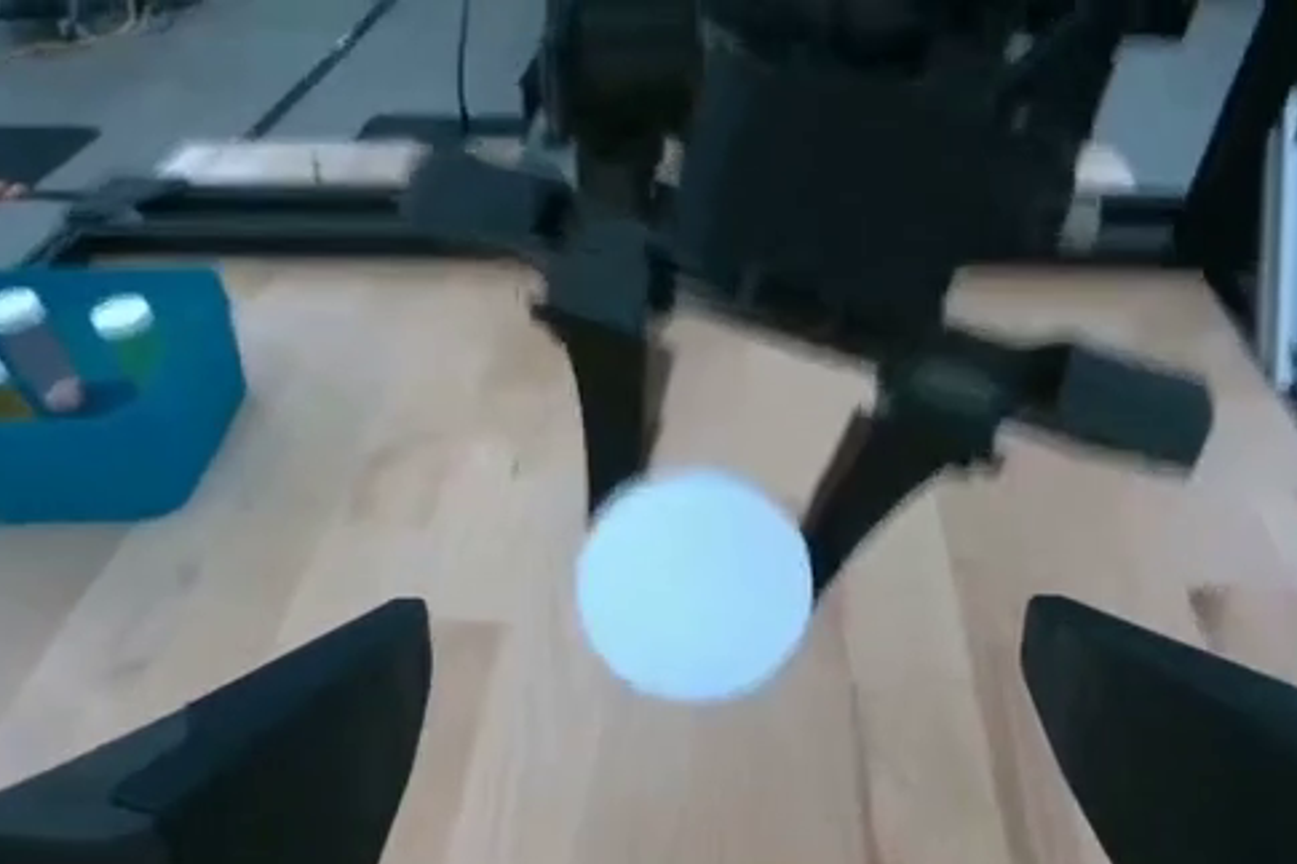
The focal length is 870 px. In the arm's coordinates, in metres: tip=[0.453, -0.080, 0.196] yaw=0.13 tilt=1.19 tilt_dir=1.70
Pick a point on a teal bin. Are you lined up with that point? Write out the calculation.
Teal bin: at (108, 464)
Spot straight below the gripper: below the image
Error right in the image ≈ -0.252 m
Error up in the image ≈ 0.219 m
Image right, in the arm's axes = (cos(yaw), sin(yaw)) = (cos(0.13), sin(0.13)) = (0.992, 0.130)
Image up, in the arm's axes = (-sin(yaw), cos(yaw)) = (-0.130, 0.992)
Move = error right · image right + error up · image up = -0.252 · (0.992, 0.130) + 0.219 · (-0.130, 0.992) = (-0.278, 0.184) m
Target = tip + move = (0.453, -0.080) + (-0.278, 0.184) = (0.175, 0.104) m
Distance to move = √((-0.278)² + 0.184²) = 0.333 m
Lined up (within 0.02 m)? 0.333 ≥ 0.02, so no
